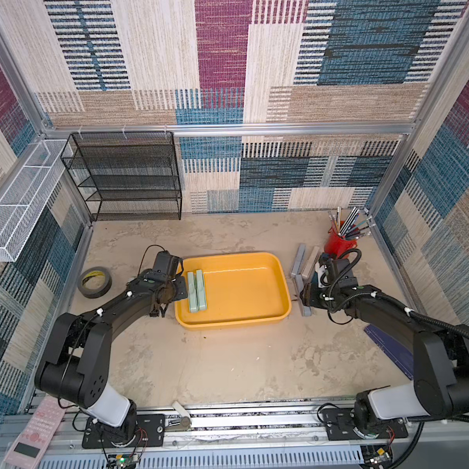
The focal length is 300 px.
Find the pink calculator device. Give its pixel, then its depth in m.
(34, 439), 0.730 m
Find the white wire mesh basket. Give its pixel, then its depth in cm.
(4, 233), 72.1 cm
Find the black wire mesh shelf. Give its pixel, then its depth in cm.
(117, 175), 111.0 cm
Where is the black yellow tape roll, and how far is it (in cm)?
(93, 283), 103.1 cm
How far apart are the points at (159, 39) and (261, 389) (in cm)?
96.7
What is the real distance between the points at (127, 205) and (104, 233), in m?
0.145
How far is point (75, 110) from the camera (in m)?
0.912
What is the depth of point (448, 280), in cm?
86.5
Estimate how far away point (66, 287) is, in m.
1.080
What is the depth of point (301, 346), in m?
0.887
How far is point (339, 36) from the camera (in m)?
0.772
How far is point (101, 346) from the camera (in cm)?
45.5
